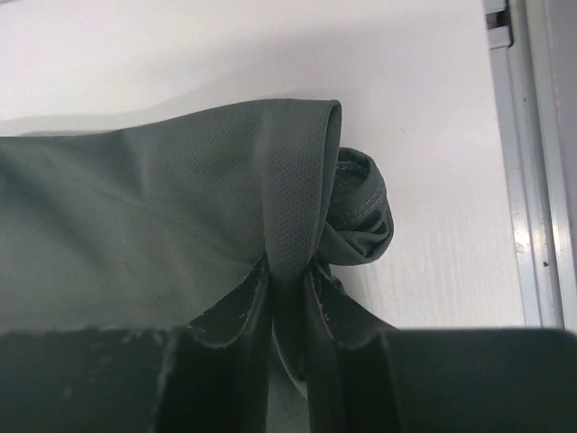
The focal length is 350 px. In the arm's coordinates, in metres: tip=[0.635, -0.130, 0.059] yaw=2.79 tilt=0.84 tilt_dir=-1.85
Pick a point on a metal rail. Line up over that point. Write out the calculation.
Metal rail: pixel (541, 180)
Going straight down, the gripper lands at: (283, 259)
Offset right in the picture: about 0.148 m
Offset up in the picture: about 0.036 m
Picture right, in the arm's axes = (cos(yaw), sin(yaw)) = (cos(2.79), sin(2.79)) = (-0.939, 0.344)
Picture up, in the arm's axes = (-sin(yaw), cos(yaw)) = (-0.344, -0.939)
Move = offset right * picture right + offset up * picture up = 0.148 * (-0.939, 0.344) + 0.036 * (-0.344, -0.939) = (-0.151, 0.017) m
New position = tip + move = (0.635, -0.130) + (-0.151, 0.017) = (0.484, -0.113) m
Distance to move = sqrt((-0.151)^2 + 0.017^2) = 0.152 m
Already lined up (within 0.02 m)? 0.152 >= 0.02, so no
